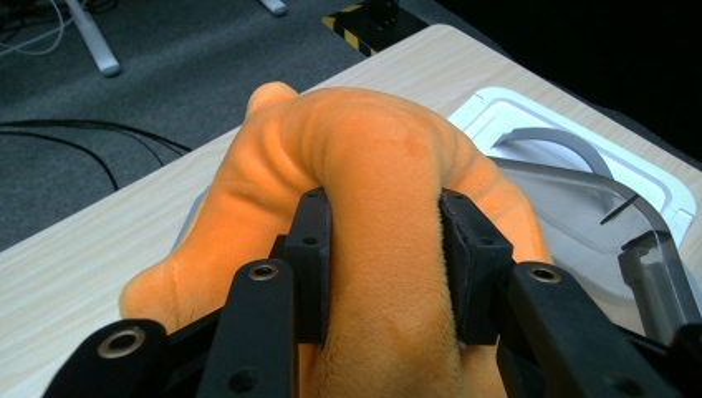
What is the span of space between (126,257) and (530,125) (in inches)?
17.02

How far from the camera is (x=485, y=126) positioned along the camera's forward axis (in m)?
0.403

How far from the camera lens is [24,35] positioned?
1500 millimetres

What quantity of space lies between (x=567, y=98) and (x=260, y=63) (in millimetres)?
1268

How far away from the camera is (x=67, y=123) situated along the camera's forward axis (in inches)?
48.87

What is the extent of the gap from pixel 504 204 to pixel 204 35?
1.727 metres

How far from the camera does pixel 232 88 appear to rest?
53.71 inches

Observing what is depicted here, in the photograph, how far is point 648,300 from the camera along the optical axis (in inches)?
7.38

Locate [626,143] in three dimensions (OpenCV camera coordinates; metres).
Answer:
(0.307, -0.062, 0.398)

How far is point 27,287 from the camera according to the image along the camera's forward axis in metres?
0.292

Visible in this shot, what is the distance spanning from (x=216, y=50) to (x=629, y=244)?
161.0cm

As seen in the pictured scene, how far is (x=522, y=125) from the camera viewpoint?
1.336 feet

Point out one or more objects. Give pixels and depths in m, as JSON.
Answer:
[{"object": "orange plush toy", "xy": [365, 166], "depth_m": 0.096}, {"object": "white lid", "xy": [530, 116], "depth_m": 0.415}]

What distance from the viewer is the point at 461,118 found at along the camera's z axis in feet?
1.340

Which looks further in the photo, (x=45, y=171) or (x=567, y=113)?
(x=45, y=171)

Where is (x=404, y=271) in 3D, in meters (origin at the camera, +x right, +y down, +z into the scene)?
(0.012, 0.016, 0.082)

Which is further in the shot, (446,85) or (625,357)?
(446,85)
